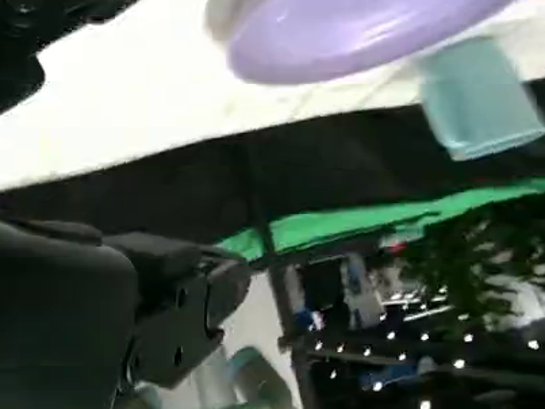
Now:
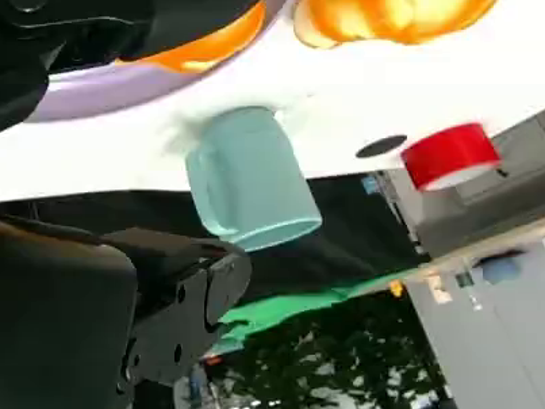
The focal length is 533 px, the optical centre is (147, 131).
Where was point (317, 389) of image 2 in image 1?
[492, 277]
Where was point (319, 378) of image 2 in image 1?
[496, 266]
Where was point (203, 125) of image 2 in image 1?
[430, 58]
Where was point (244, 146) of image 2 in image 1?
[470, 73]
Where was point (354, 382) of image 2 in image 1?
[537, 270]
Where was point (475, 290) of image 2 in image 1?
out of view
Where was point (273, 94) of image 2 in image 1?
[498, 26]
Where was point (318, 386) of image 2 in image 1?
[494, 274]
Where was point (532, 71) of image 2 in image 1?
out of view
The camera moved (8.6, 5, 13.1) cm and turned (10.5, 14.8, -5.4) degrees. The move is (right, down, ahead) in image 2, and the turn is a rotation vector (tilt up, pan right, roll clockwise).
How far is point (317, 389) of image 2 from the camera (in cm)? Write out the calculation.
Match in image 1: (492, 277)
Lens distortion: small
Without the rotation = (492, 277) rotated by (-10.5, -14.8, 5.4) degrees = (320, 389)
Shift in x = 320 - 317 = 3 px, too small to triangulate
Depth by eye: about 420.2 cm
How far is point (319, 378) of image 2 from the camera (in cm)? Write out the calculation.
Match in image 1: (496, 266)
Lens distortion: small
Without the rotation = (496, 266) rotated by (-10.5, -14.8, 5.4) degrees = (323, 378)
Shift in x = 323 - 319 = 4 px, too small to triangulate
Depth by eye: about 414.4 cm
